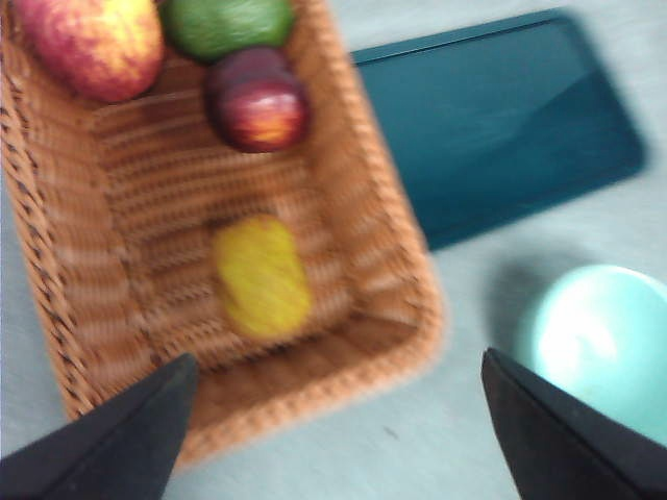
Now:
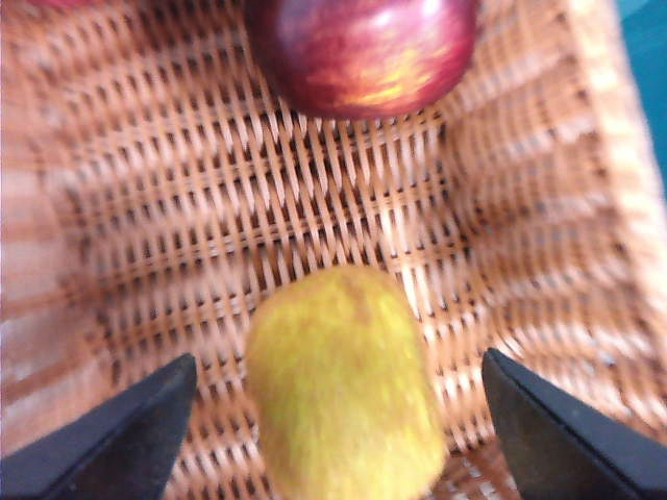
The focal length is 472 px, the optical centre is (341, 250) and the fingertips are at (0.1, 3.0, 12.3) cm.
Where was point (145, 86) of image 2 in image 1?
[146, 141]
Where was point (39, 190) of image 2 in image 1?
[91, 192]
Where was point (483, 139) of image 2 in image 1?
[323, 165]
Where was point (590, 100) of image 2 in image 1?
[357, 136]
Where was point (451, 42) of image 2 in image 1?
[297, 113]
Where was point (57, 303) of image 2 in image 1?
[106, 246]
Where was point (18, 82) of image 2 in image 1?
[80, 138]
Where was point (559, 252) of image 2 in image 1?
[361, 210]
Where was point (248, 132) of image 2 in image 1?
[202, 164]
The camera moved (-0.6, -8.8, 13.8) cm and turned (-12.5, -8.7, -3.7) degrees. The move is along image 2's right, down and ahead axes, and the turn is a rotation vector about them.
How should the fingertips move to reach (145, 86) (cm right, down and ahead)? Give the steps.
In image 1: (146, 141)
Lens distortion: small
With the camera's turn undone = (146, 141) rotated by (12.5, 8.7, 3.7) degrees = (225, 23)
Disparity in x = 225 - 145 = 80 px
Pixels from centre = 225 - 341 = -116 px
Depth = (focal length × move right - pixels from centre × move ahead) / disparity = (472 × (-0.6) - (-116) × 13.8) / 80 = (-283.2 - (-1600.8)) / 80 = 1317.6 / 80 = 16.5 cm
Right of the camera = (x - centre x) × depth / focal length = (145 - 341) × 16.5 / 472 = -6.9 cm
Down from the camera = (y - centre y) × depth / focal length = (86 - 250) × 16.5 / 472 = -5.7 cm
Offset = (right, down, depth) - fingertips = (-6.9, -5.7, 16.5) - (0.1, 3.0, 12.3) = (-7.0, -8.7, 4.2) cm
Would the fingertips close on that exact spot? no
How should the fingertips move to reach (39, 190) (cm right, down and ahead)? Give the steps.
In image 1: (91, 192)
Lens distortion: small
With the camera's turn undone = (91, 192) rotated by (12.5, 8.7, 3.7) degrees = (173, 76)
Disparity in x = 173 - 39 = 134 px
Pixels from centre = 173 - 341 = -168 px
Depth = (focal length × move right - pixels from centre × move ahead) / disparity = (472 × (-0.6) - (-168) × 13.8) / 134 = (-283.2 - (-2318.4)) / 134 = 2035.2 / 134 = 15.2 cm
Right of the camera = (x - centre x) × depth / focal length = (39 - 341) × 15.2 / 472 = -9.7 cm
Down from the camera = (y - centre y) × depth / focal length = (190 - 250) × 15.2 / 472 = -1.9 cm
Offset = (right, down, depth) - fingertips = (-9.7, -1.9, 15.2) - (0.1, 3.0, 12.3) = (-9.8, -4.9, 2.9) cm
Would the fingertips close on that exact spot? no
